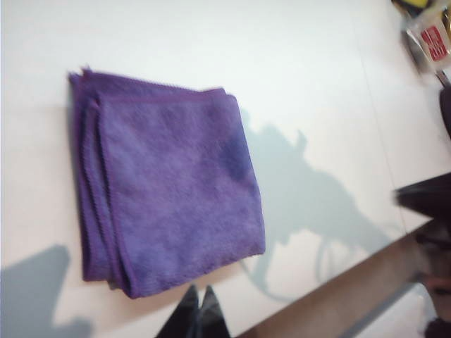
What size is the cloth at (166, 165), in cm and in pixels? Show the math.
True size ~ 16.1 cm
Opposite edges: (160, 84), (176, 284)
Size in the image = sqrt((176 - 160)**2 + (284 - 84)**2) = 201 px
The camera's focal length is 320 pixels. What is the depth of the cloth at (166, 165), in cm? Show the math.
Distance = focal length * true size / size in the image = 320 * 16.1 / 201 = 25.6 cm
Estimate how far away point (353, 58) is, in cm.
52.4
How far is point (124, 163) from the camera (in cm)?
23.3
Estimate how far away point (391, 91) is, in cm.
59.8
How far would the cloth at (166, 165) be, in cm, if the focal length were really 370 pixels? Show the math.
Distance = focal length * true size / size in the image = 370 * 16.1 / 201 = 29.6 cm
